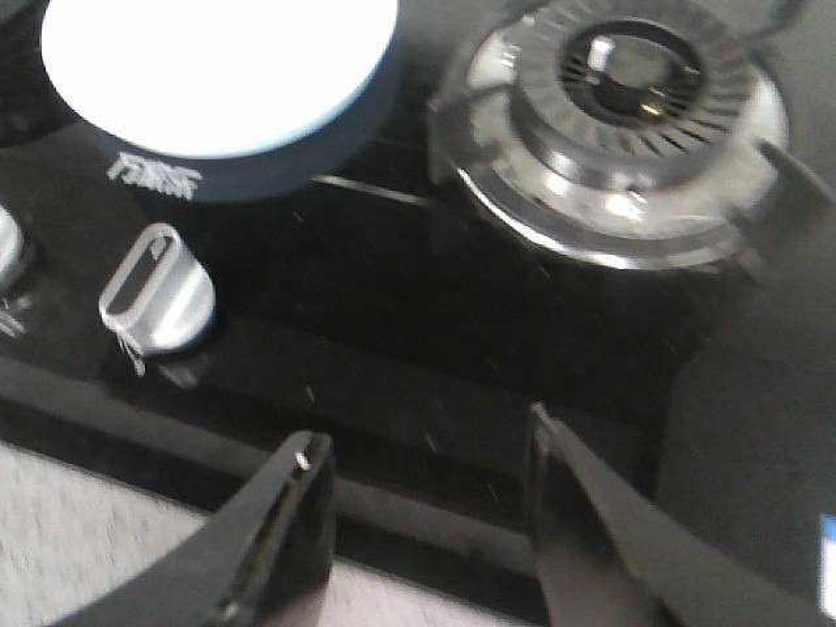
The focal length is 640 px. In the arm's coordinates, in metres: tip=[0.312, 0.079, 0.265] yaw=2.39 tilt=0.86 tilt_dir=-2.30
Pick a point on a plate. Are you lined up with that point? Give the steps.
Plate: pixel (214, 72)
Going straight down, the gripper lands at: (445, 567)
Gap right in the image ~ -0.113 m
Gap up in the image ~ 0.247 m
Image right, in the arm's axes = (cos(yaw), sin(yaw)) = (cos(2.39), sin(2.39)) = (-0.731, 0.683)
Image up, in the arm's axes = (-sin(yaw), cos(yaw)) = (-0.683, -0.731)
Move = gap right * image right + gap up * image up = -0.113 * (-0.731, 0.683) + 0.247 * (-0.683, -0.731) = (-0.086, -0.258) m
New position = tip + move = (0.312, 0.079) + (-0.086, -0.258) = (0.226, -0.179) m
Distance to move = sqrt((-0.086)**2 + (-0.258)**2) = 0.272 m
Lined up (within 0.02 m)? 0.272 >= 0.02, so no
